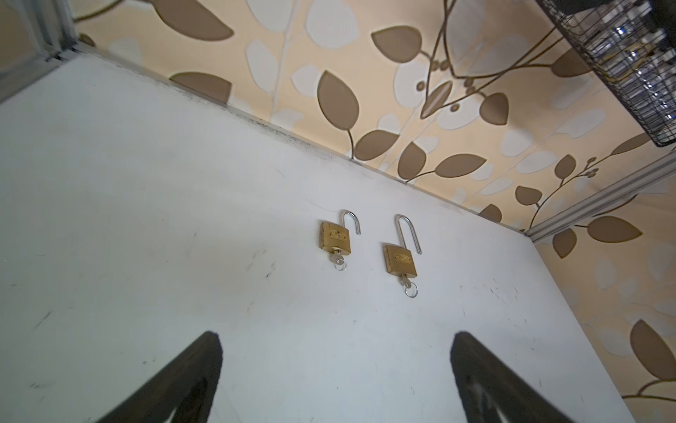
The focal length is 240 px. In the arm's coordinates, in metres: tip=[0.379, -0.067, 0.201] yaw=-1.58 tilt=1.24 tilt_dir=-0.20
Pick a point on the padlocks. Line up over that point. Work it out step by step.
Padlocks: at (335, 241)
Where the gripper would land: (237, 399)
Error right in the image ≈ 0.089 m
Error up in the image ≈ 0.179 m
Image right, in the arm's axes = (cos(yaw), sin(yaw)) = (cos(-1.58), sin(-1.58)) = (-0.009, -1.000)
Image up, in the arm's axes = (-sin(yaw), cos(yaw)) = (1.000, -0.009)
Move = error right × image right + error up × image up = 0.089 × (-0.009, -1.000) + 0.179 × (1.000, -0.009) = (0.178, -0.091) m
Target = tip + move = (0.379, -0.067) + (0.178, -0.091) = (0.557, -0.158) m
Distance to move = √(0.178² + (-0.091)²) = 0.200 m
Lined up before moving (within 0.02 m)? 0.200 ≥ 0.02, so no
